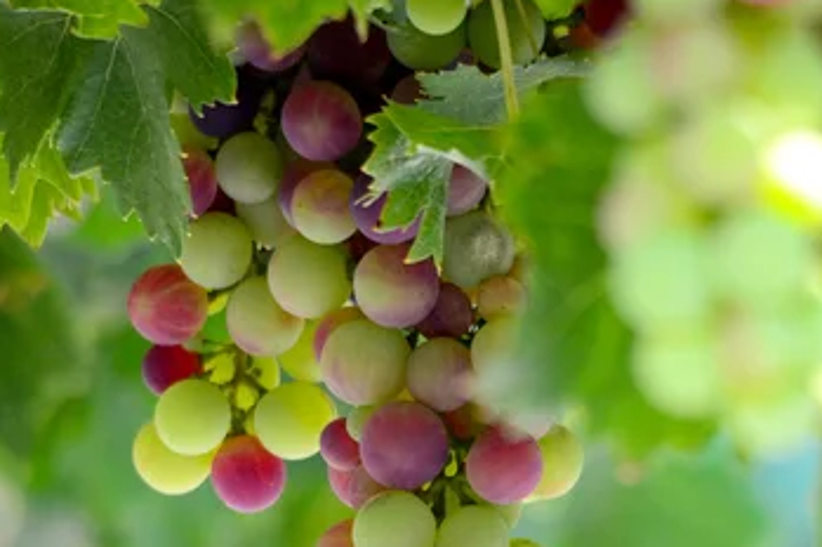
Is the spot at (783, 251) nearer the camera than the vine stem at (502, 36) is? Yes
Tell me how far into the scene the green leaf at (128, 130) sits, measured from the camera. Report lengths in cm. Roughly 56.1cm
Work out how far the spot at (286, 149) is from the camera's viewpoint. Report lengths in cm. Roughly 56.0cm
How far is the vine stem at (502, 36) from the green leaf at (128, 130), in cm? Roughly 7.8cm
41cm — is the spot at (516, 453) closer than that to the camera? No
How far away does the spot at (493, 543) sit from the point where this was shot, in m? Roughly 0.516m
